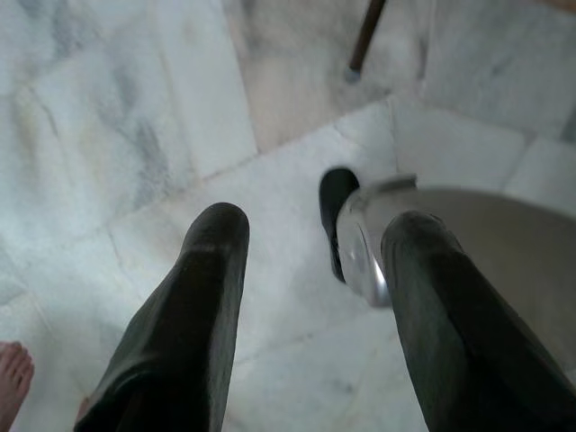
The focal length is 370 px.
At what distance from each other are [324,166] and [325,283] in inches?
8.07

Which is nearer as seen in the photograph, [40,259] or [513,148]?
[513,148]

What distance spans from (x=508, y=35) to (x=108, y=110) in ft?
2.205

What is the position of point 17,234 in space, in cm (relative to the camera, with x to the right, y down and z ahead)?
(-50.5, 3.4, 66.7)

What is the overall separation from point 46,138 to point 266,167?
395 mm

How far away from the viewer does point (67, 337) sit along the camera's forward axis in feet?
2.261

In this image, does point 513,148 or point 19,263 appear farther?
point 19,263

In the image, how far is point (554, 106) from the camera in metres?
0.587

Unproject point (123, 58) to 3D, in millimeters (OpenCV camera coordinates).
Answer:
(-284, -266, 611)

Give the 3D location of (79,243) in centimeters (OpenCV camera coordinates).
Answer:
(-38.7, 5.0, 66.3)

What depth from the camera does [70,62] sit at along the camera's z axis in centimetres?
61.6

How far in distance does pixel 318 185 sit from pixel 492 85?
1.071 feet

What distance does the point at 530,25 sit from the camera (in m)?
0.575

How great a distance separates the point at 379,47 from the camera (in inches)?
23.13

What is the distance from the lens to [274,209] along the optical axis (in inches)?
24.76

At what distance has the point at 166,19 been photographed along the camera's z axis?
1.969ft

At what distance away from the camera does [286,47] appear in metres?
0.595

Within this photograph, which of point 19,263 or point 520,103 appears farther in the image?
point 19,263

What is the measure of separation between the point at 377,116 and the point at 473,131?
0.526 feet

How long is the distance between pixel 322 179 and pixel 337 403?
1.356 ft

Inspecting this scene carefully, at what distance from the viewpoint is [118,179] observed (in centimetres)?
64.1
